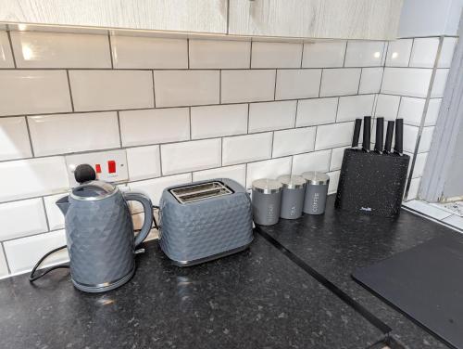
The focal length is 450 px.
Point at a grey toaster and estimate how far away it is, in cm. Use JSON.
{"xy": [205, 221], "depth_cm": 105.8}
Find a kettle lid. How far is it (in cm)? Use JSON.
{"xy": [93, 190], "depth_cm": 94.5}
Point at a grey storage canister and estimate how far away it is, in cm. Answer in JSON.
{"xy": [266, 201], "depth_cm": 124.3}
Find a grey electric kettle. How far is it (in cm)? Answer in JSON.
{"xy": [102, 235], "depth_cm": 94.8}
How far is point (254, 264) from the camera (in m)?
1.110
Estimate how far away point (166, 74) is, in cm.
107.9
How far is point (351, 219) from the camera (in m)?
1.337
